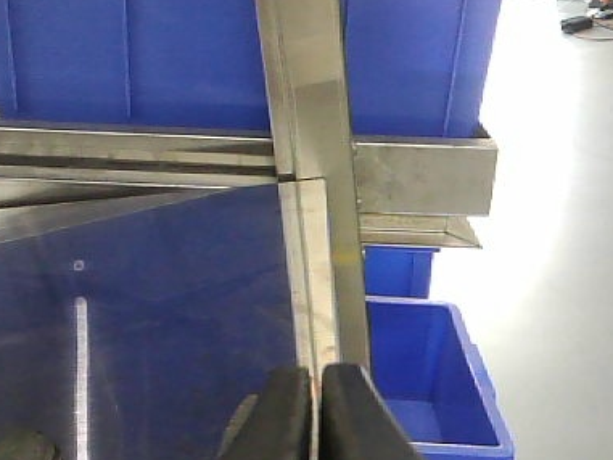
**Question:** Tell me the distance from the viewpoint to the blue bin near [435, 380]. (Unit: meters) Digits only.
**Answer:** 1.310

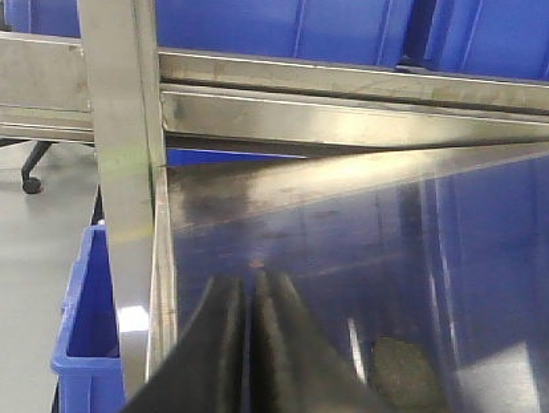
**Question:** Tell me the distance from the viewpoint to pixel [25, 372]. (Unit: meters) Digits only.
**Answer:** 1.554

